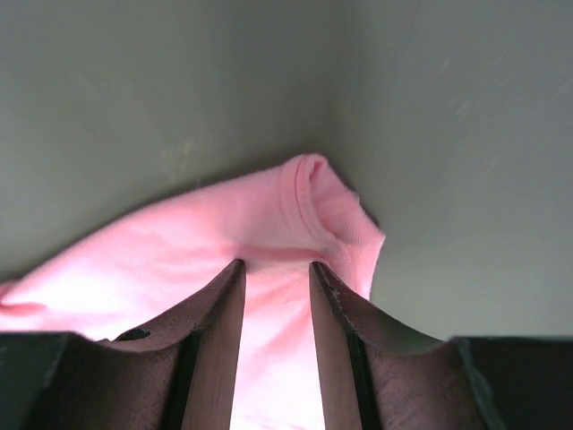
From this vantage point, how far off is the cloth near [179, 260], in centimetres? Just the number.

15.4

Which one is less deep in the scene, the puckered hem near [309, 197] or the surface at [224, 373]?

surface at [224, 373]

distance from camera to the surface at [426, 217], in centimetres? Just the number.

12.5

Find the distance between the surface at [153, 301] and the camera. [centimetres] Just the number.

17.1

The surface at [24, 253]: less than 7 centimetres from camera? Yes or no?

no

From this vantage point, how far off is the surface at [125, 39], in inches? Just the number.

4.0

